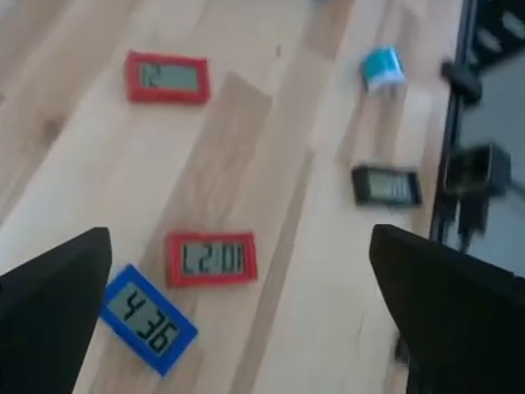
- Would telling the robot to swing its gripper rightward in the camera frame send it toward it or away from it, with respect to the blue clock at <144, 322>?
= away from it
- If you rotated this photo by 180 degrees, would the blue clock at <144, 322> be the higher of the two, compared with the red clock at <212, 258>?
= yes
